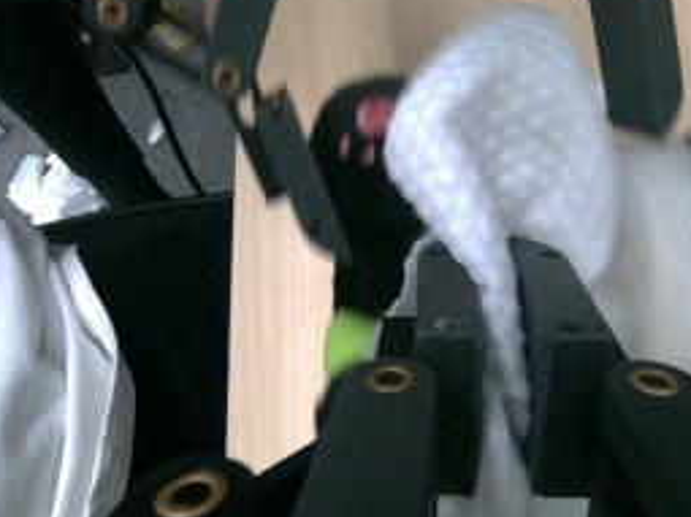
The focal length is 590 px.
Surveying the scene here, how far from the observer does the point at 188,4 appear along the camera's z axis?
1275 millimetres

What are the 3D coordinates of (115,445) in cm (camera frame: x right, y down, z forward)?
(-11.7, 9.7, 32.6)

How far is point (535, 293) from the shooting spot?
0.078m

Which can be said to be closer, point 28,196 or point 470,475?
point 470,475

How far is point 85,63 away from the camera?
445 mm

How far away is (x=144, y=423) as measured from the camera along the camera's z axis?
1.169ft

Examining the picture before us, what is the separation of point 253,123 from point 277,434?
0.468 ft

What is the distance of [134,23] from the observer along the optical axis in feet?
0.376

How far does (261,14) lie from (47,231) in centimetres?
47.7

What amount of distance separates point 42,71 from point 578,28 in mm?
342

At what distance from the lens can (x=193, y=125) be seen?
117.0 centimetres

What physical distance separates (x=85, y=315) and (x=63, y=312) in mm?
11

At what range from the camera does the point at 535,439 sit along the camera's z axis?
7.5 centimetres

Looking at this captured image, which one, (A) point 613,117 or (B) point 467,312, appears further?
(A) point 613,117

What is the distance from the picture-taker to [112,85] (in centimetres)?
125.7

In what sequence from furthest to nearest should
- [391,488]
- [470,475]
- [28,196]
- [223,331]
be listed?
[28,196] > [223,331] > [470,475] > [391,488]

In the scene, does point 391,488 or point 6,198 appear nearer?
point 391,488

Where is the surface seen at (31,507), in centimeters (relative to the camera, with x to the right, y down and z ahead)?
(-14.5, 11.6, 30.1)

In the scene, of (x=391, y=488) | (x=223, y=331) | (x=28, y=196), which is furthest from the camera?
(x=28, y=196)

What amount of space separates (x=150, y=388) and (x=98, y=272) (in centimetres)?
8.2

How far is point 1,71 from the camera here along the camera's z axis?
39.8cm

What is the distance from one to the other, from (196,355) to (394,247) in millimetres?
262

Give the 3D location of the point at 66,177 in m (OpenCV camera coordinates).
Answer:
(-0.507, -0.151, 1.158)
